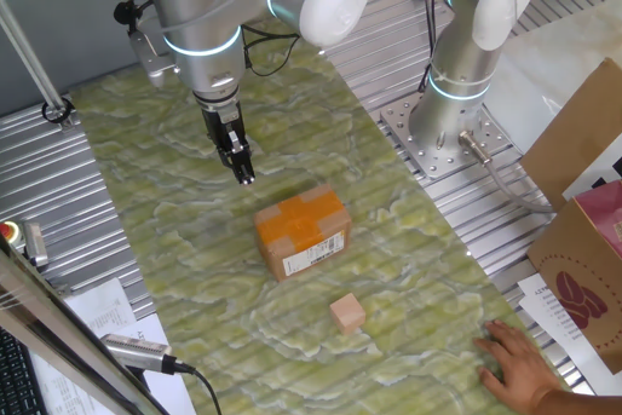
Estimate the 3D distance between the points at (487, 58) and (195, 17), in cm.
58.3
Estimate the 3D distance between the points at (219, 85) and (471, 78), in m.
0.523
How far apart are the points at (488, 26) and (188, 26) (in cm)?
52.4
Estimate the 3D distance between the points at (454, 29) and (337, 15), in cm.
42.0
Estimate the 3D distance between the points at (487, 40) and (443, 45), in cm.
9.2
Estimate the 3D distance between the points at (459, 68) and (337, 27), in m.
0.446
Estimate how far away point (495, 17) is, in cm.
92.9
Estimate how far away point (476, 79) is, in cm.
107.0
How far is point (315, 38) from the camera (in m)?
0.674
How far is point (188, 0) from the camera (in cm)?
64.4
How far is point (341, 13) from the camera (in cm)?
66.5
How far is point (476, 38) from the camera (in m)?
0.979
